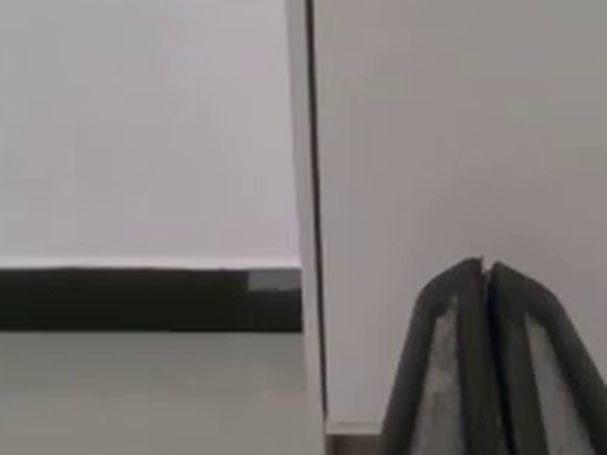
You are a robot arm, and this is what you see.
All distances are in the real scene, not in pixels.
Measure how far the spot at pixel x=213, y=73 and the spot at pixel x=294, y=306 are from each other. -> about 23.3 cm
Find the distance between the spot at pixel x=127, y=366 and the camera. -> about 91.5 cm
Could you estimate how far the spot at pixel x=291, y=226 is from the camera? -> about 89.7 cm
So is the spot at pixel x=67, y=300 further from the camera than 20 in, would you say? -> yes
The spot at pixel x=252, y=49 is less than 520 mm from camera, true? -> no
